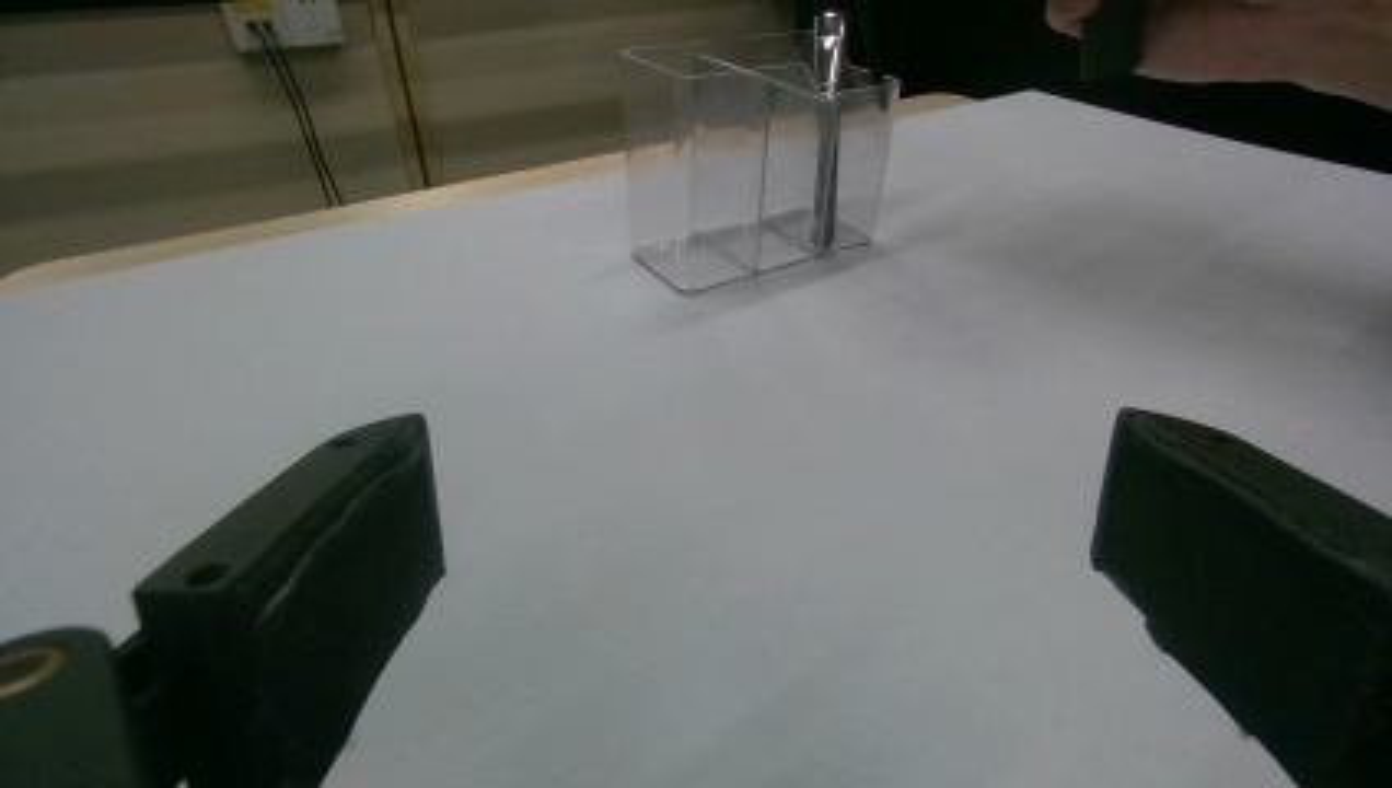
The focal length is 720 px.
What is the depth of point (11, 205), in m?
1.098
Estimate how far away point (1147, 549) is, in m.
0.084
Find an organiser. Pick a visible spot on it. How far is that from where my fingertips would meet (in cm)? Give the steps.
Where the fingertips would meet: pixel (758, 442), depth ≈ 11.4 cm
Organiser: pixel (733, 182), depth ≈ 32.1 cm
Forward = object depth − fingertip depth = 32.1 − 11.4 = 20.7 cm
Right of the fingertips ≈ 0.7 cm
Down from the fingertips ≈ -10.3 cm
Straight-line distance = √(forward² + right² + down²) = √(20.7² + 0.7² + (-10.3)²) = 23.1 cm
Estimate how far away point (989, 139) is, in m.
0.549
